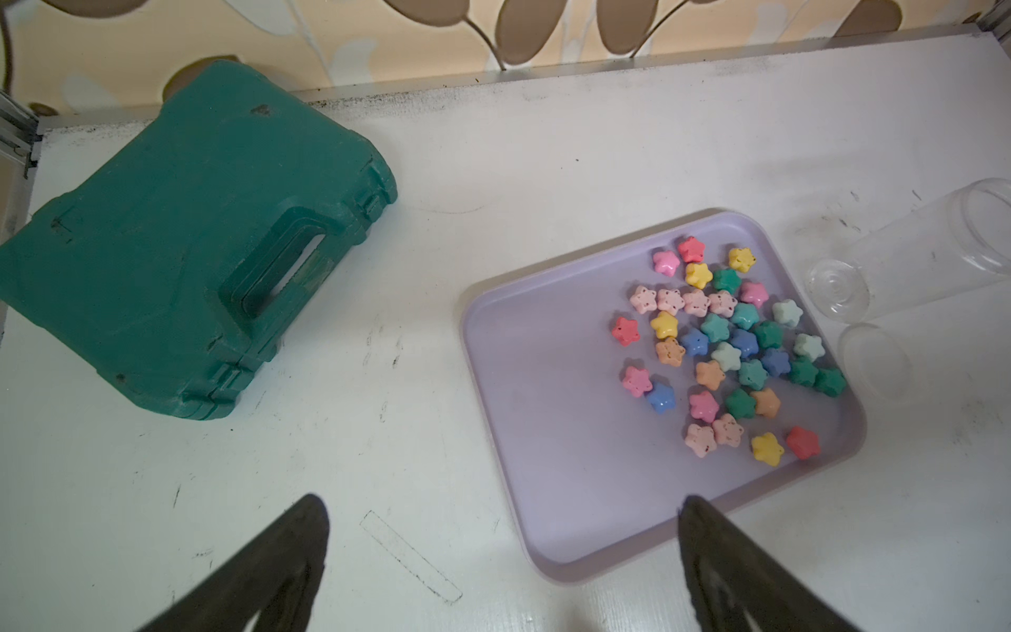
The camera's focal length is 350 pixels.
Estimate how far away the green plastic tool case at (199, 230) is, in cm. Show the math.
Actual span ~ 18.5 cm
Endpoints: (109, 161), (300, 309)
Apparent span = sqrt((300 - 109)**2 + (309 - 161)**2) = 242 px
Depth = focal length * actual span / apparent span = 350 * 18.5 / 242 = 26.8 cm
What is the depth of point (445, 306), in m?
0.32
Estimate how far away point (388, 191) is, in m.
0.32
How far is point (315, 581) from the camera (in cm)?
8.9
